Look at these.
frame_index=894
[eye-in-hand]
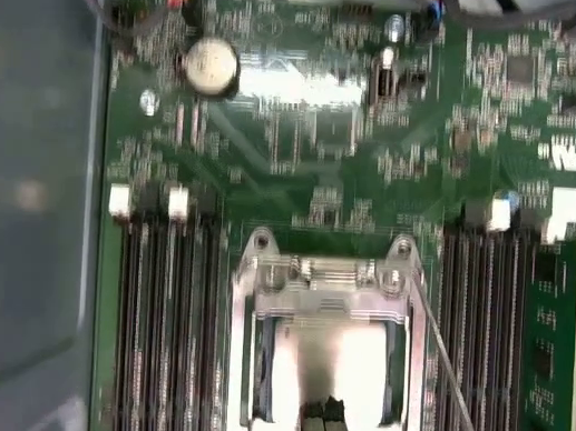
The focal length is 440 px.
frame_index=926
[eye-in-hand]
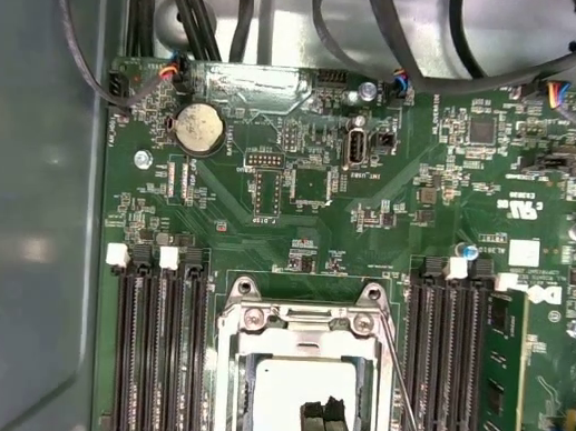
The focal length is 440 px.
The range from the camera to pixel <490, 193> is 194mm.
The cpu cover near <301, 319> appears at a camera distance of 183mm.
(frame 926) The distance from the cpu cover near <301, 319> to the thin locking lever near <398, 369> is 48mm.
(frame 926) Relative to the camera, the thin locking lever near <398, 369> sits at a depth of 187mm.
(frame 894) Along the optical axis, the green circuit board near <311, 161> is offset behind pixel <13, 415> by 54mm.
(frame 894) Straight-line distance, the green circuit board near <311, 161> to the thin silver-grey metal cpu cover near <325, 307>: 56mm.
